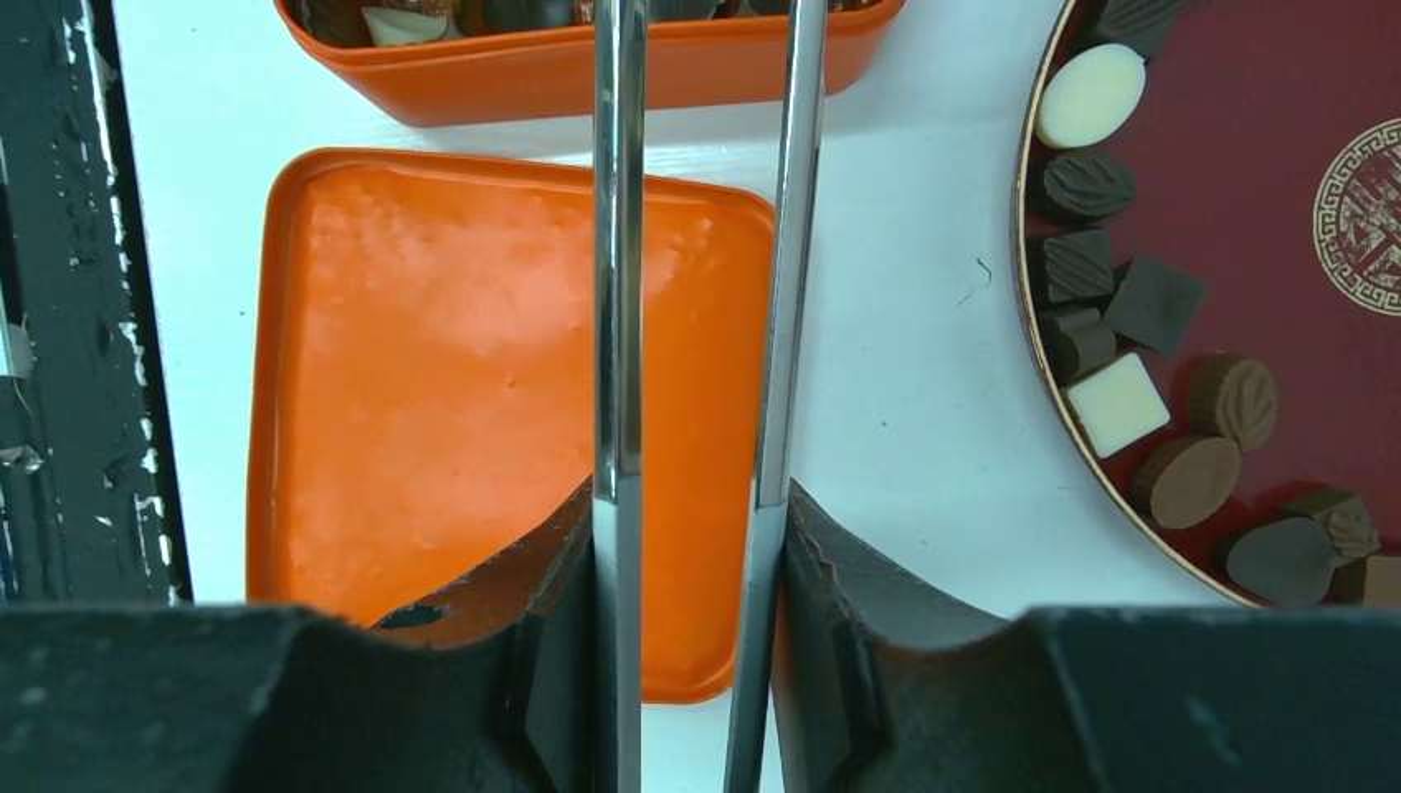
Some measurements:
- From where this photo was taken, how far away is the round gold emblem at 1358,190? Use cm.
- 25.1 cm, roughly.
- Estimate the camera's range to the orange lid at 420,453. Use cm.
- The orange lid at 420,453 sits about 26.4 cm away.
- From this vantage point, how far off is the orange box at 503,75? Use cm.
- I'd estimate 21.7 cm.
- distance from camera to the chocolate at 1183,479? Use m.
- 0.243 m from the camera.
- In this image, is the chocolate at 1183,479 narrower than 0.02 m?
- no
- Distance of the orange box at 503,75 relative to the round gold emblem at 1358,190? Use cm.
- It's about 29.7 cm.
